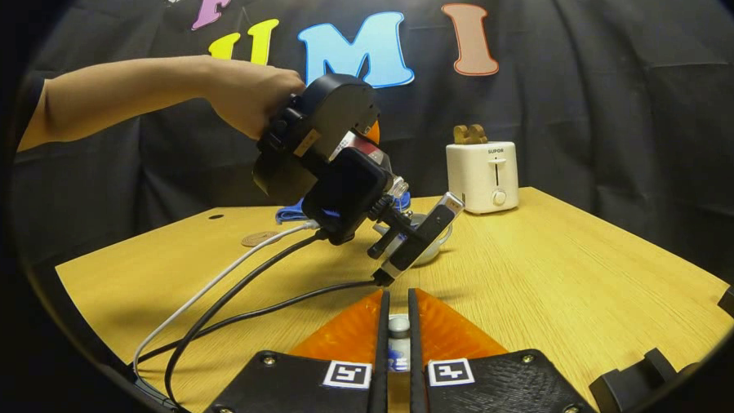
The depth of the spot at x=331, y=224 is 7.8 in.
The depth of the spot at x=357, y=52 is 25.9 in.
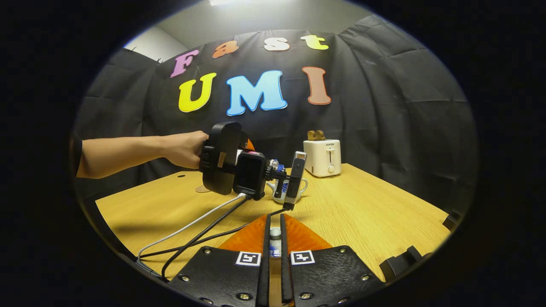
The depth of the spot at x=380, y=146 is 22.8 in.
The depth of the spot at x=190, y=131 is 29.4 in.
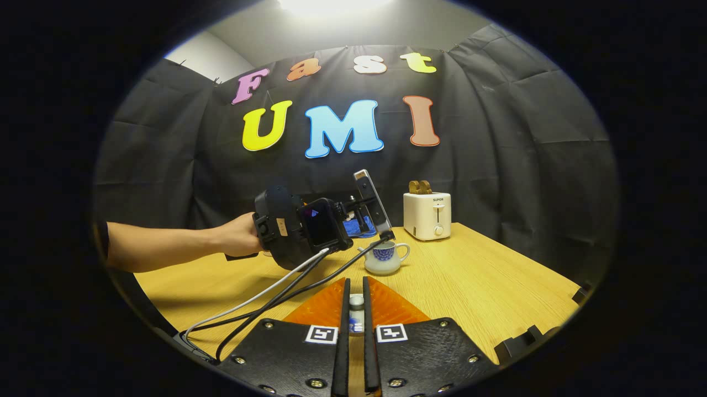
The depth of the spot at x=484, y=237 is 18.1 in.
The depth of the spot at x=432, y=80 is 26.7 in.
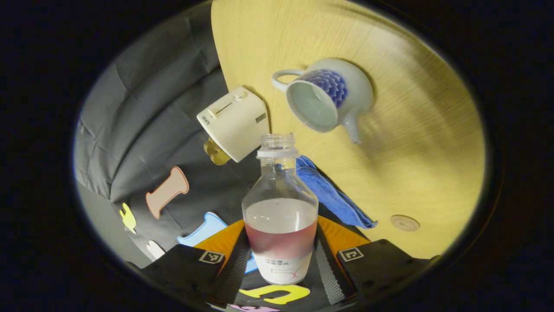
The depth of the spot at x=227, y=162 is 20.7 in.
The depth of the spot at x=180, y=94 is 14.4 in.
